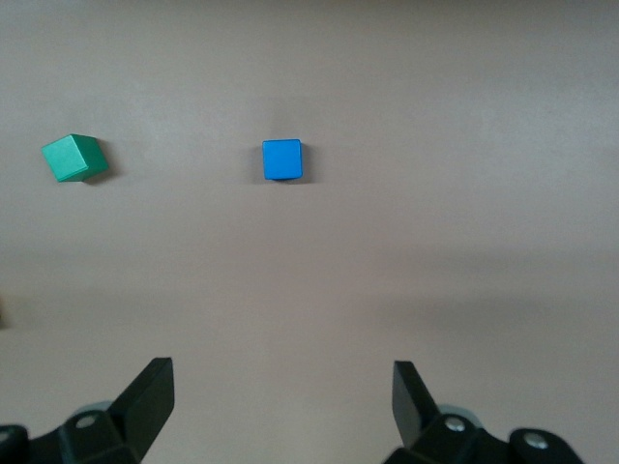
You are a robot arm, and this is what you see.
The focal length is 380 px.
Prompt: To pick up the blue block @ (280,154), how wide is it across?
(a) 23 millimeters
(b) 48 millimeters
Response: b

Prompt: how far away is the blue block @ (280,154) from the green cube @ (73,157)
(a) 570 millimeters
(b) 278 millimeters
(c) 398 millimeters
(d) 816 millimeters
Response: b

